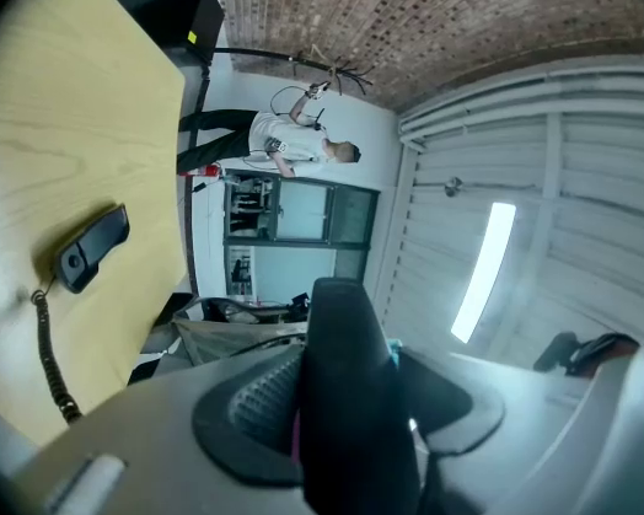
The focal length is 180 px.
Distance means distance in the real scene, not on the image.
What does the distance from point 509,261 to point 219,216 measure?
3139 millimetres

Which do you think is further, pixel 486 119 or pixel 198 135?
pixel 198 135

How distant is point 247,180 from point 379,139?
1815 millimetres

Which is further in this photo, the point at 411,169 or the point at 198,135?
the point at 411,169

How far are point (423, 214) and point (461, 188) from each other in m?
0.922

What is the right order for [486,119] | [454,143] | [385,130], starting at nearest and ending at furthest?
[486,119] → [454,143] → [385,130]

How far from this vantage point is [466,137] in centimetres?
147.5

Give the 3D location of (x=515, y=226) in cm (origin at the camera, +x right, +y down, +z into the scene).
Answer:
(160.2, -27.1, 105.7)

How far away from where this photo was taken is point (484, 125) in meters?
1.236

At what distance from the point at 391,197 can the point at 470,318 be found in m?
1.900

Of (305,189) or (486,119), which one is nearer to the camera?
(486,119)

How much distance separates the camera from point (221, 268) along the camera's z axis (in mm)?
2483

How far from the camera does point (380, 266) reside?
2684 mm

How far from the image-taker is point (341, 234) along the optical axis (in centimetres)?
282.8

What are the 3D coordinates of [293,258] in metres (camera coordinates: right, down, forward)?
(-0.435, 0.018, 2.812)

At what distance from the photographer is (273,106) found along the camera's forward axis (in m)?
1.798

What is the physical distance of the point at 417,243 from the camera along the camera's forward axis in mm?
2282

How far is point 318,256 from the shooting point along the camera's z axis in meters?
2.878

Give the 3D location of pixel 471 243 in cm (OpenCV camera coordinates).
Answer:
(149.3, -14.3, 151.6)

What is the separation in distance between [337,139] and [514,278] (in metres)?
2.410

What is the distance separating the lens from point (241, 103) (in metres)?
1.710

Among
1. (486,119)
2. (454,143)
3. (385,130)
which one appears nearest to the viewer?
(486,119)

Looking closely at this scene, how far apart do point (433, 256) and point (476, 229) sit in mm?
637
